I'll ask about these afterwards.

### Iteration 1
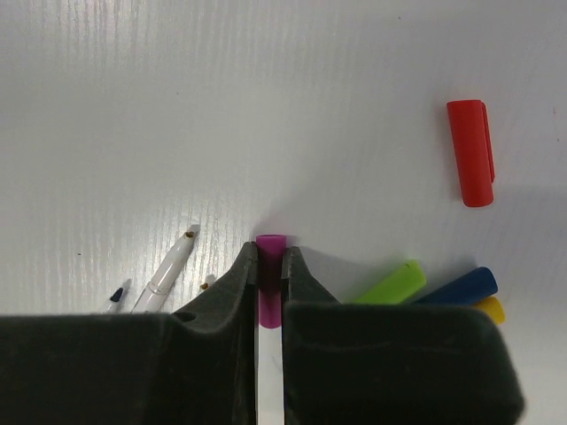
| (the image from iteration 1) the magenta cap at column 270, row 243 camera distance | 14.0 centimetres |
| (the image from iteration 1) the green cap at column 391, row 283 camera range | 14.6 centimetres |

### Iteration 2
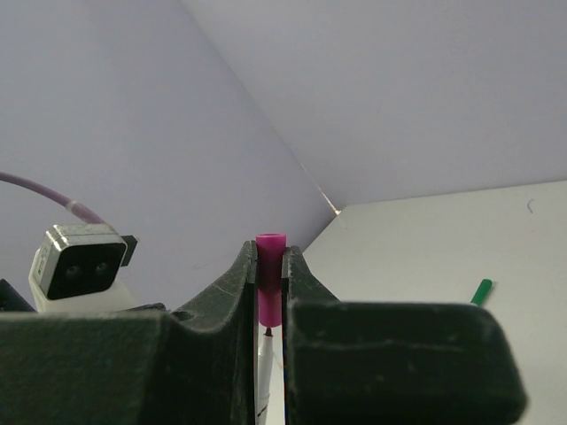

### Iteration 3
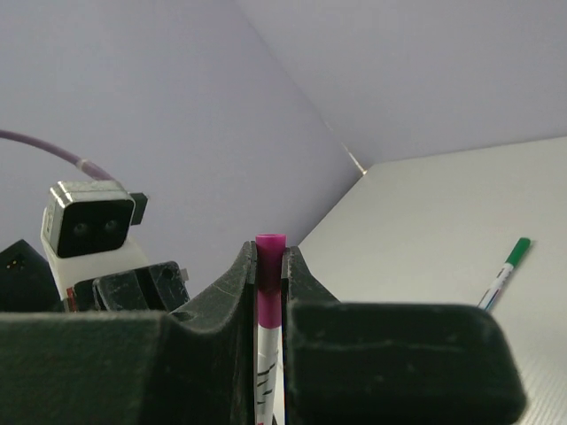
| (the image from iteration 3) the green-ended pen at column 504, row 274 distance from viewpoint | 38.9 centimetres |
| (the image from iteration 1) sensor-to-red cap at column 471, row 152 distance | 13.0 centimetres |
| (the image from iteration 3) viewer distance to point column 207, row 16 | 76.8 centimetres |
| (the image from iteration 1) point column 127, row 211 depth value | 14.8 centimetres |
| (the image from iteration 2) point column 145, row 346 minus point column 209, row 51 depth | -79.7 centimetres |
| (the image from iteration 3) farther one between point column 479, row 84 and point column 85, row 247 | point column 479, row 84 |
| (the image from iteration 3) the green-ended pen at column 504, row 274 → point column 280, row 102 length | 62.9 centimetres |
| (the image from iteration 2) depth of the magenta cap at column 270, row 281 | 14.4 centimetres |
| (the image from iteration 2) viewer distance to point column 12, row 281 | 60.8 centimetres |
